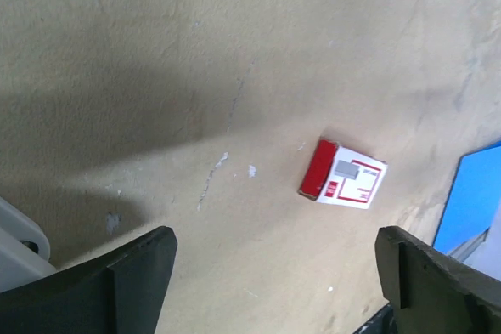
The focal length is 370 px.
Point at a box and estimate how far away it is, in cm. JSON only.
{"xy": [345, 173], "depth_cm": 22.9}
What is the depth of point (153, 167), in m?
0.149
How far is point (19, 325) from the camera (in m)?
0.064
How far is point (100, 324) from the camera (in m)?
0.091
